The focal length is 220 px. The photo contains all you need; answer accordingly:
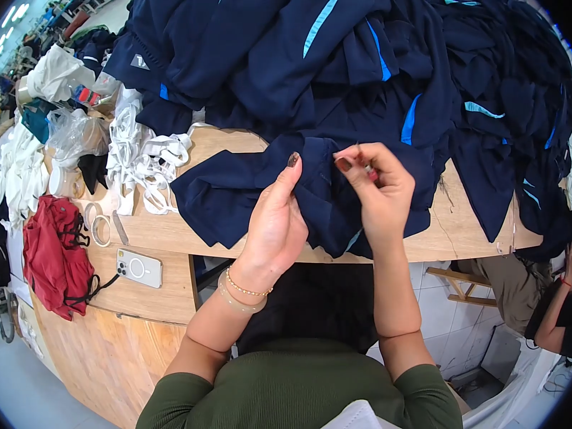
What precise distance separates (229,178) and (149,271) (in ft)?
1.077

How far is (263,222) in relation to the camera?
0.714ft

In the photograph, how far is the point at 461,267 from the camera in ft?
2.887

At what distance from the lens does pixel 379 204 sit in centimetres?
20.1

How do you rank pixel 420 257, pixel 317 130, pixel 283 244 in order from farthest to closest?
pixel 420 257 → pixel 317 130 → pixel 283 244

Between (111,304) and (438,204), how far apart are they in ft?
3.111

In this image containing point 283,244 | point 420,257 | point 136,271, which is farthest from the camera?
point 136,271

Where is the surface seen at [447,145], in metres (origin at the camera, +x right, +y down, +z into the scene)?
(0.387, -0.163, 0.398)

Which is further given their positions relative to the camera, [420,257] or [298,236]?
[420,257]

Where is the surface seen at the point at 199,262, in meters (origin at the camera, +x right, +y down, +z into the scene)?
(-0.210, 0.119, 0.497)

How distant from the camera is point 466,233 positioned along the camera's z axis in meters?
0.419

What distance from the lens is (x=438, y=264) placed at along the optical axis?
1.224 m

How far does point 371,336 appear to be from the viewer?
38.9cm

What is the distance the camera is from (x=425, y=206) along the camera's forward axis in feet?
1.184

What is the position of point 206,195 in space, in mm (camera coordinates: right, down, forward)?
(-158, -38, 418)

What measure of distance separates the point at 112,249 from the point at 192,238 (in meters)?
0.301

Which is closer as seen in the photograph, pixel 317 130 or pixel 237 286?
pixel 237 286

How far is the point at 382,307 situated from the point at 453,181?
373 mm

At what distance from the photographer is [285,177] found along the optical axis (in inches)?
8.66

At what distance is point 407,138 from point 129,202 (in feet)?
1.973

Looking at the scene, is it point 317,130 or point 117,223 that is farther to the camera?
point 117,223

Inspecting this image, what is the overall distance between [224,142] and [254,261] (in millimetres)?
319

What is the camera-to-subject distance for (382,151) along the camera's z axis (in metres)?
0.190
